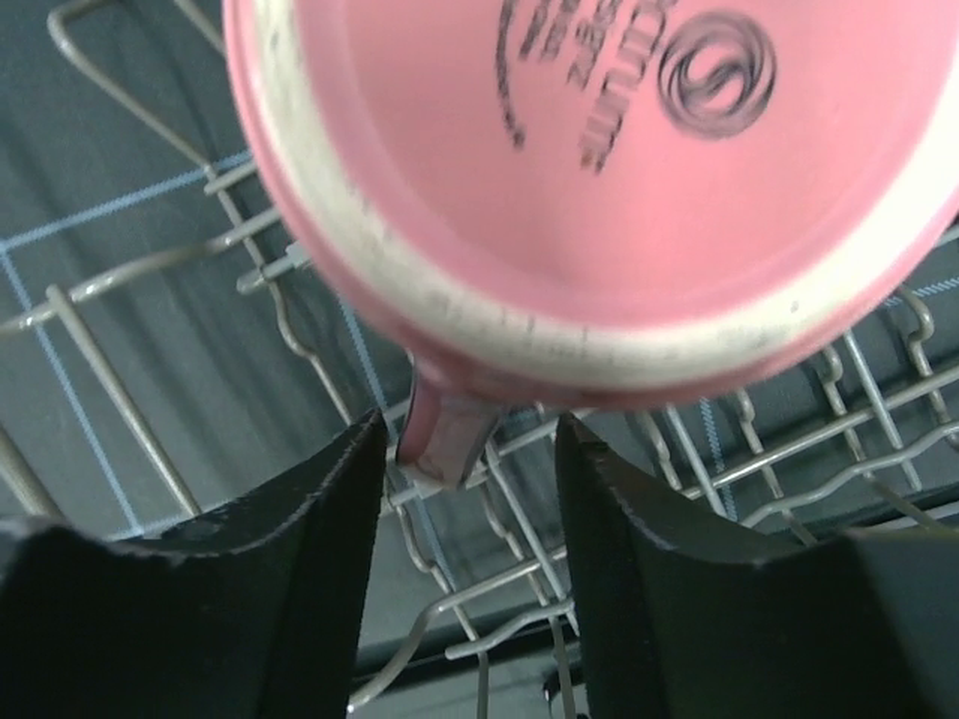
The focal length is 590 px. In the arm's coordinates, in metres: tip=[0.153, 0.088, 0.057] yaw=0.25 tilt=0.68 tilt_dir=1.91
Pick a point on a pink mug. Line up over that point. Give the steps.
Pink mug: at (594, 202)
Going straight down, the gripper lands at: (483, 387)
Error right in the picture ≈ 0.020 m
Error up in the picture ≈ 0.051 m
Picture right, in the arm's axes = (cos(yaw), sin(yaw)) = (cos(0.25), sin(0.25)) = (0.969, 0.247)
Picture up, in the arm's axes = (-sin(yaw), cos(yaw)) = (-0.247, 0.969)
Move = error right × picture right + error up × picture up = 0.020 × (0.969, 0.247) + 0.051 × (-0.247, 0.969) = (0.007, 0.054) m
Target = tip + move = (0.153, 0.088) + (0.007, 0.054) = (0.160, 0.142) m
Distance to move = √(0.007² + 0.054²) = 0.054 m
Lined up already (within 0.02 m)? 0.054 ≥ 0.02, so no
